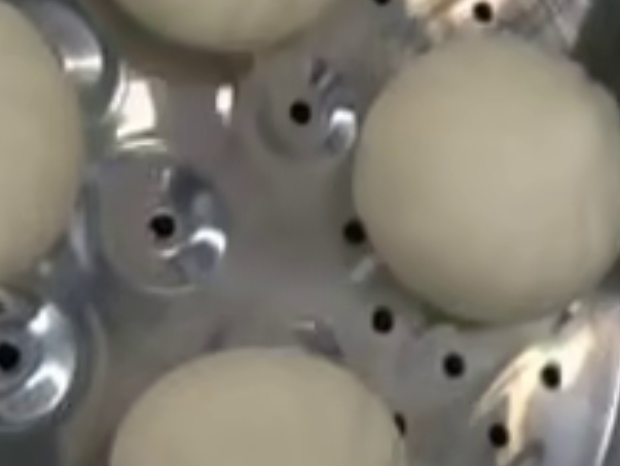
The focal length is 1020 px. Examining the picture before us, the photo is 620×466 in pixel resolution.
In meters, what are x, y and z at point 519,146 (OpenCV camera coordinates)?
(0.049, -0.020, 0.250)

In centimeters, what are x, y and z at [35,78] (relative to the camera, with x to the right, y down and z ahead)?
(-5.9, -3.3, 21.4)

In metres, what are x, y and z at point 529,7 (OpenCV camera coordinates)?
(0.061, -0.063, 0.299)

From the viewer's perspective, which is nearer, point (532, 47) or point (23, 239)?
point (23, 239)

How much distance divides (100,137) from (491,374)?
0.393 ft

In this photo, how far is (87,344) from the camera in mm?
242

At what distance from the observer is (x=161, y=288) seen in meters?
0.251

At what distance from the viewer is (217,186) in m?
0.262

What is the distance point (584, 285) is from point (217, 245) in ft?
0.308

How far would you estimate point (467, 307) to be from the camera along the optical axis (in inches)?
10.36

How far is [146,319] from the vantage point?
0.248 meters

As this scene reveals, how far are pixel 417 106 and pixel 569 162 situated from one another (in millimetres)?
39

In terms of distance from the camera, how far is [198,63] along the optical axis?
0.267 meters

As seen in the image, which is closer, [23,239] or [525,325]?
[23,239]

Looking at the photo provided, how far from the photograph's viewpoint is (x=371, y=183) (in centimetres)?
26.2

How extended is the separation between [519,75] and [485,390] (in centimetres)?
8.2

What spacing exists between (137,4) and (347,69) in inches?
2.41

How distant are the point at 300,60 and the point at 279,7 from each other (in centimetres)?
2.6

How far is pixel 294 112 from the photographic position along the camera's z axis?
10.81 inches

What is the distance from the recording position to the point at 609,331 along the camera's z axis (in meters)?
0.284
